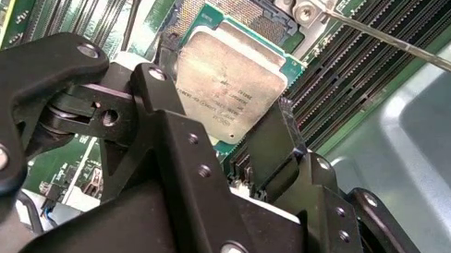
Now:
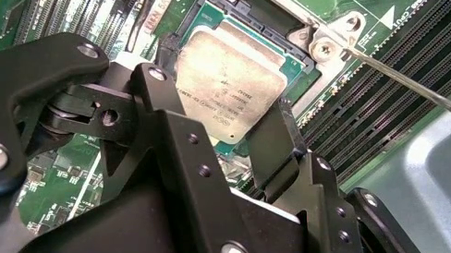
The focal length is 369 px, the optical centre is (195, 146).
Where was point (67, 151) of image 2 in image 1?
hidden
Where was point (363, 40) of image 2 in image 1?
[340, 5]
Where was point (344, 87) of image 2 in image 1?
[325, 49]
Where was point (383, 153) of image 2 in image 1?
[362, 112]
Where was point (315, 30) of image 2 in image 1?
out of view
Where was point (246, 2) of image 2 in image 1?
out of view
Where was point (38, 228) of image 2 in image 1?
[49, 190]
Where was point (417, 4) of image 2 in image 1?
out of view
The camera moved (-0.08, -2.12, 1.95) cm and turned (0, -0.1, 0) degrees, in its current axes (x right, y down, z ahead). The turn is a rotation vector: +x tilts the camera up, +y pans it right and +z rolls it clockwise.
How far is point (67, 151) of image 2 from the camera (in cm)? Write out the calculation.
Match in image 1: hidden, so can't triangulate
Estimated depth ≈ 17.6 cm
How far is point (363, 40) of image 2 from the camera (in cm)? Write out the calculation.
Match in image 1: (340, 5)
Lens distortion: small
Corrected for the turn = (340, 5) rotated by (0, 0.1, 0) degrees = (341, 5)
Parallax in y = 5 - 40 = -35 px
Pixels from centre = 5 - 146 = -141 px
Depth = (focal length · move down - pixels from centre · move ahead) / parallax = (369 · (-2.12) - (-141) · 1.95) / (-35) = (-782.28 - (-274.95)) / (-35) = -507.33 / (-35) = 14.5 cm
